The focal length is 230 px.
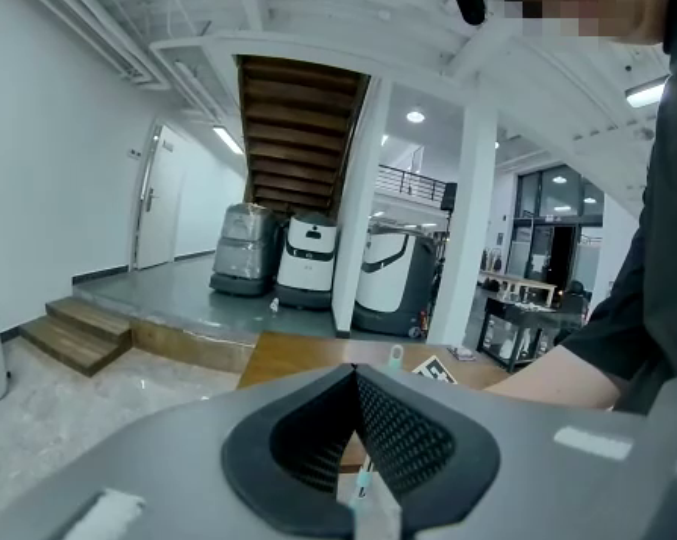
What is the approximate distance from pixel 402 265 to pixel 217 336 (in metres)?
1.64

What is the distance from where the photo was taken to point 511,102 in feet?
4.83

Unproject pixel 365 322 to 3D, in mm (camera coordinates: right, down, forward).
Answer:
(246, 488, 2052)

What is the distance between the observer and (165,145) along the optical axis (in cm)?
249.5

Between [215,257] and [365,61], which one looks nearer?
[365,61]

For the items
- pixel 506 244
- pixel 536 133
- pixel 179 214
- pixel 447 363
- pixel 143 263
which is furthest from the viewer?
pixel 506 244

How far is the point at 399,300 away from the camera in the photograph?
2.06 meters

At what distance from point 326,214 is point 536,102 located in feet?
9.84

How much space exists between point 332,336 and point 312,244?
98.9 cm

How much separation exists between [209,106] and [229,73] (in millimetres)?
918

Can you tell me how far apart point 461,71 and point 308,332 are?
2.50 metres

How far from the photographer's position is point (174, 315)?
1722mm

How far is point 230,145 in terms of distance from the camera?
350.3 cm

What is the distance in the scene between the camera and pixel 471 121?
5.239 ft

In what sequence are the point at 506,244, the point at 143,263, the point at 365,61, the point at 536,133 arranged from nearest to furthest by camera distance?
the point at 365,61, the point at 536,133, the point at 143,263, the point at 506,244

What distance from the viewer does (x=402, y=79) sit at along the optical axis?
1.52m

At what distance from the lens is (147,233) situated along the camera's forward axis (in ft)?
8.59

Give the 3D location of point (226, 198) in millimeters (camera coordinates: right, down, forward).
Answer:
(-2318, -1435, 4316)

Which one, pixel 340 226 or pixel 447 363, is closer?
pixel 447 363

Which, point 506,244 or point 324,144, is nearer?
point 324,144

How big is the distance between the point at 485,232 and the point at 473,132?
2.928ft

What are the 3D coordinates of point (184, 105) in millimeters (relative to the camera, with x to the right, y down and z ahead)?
(-2213, -2264, 2405)

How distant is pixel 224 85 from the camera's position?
1.89 m
